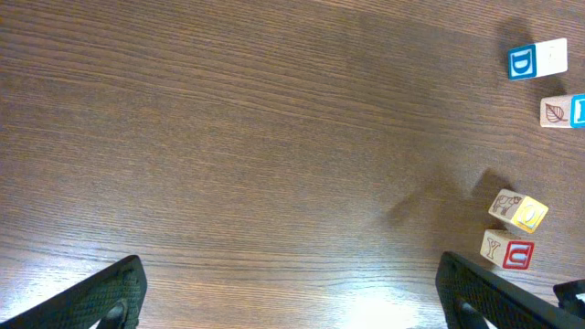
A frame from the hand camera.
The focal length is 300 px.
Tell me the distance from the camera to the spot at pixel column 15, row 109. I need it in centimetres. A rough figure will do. 25
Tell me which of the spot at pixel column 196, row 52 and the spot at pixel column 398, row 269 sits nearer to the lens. spot at pixel column 196, row 52
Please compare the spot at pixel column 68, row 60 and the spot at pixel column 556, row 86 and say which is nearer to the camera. spot at pixel column 68, row 60
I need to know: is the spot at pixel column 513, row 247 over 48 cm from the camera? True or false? false
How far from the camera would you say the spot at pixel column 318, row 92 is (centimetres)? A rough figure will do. 28
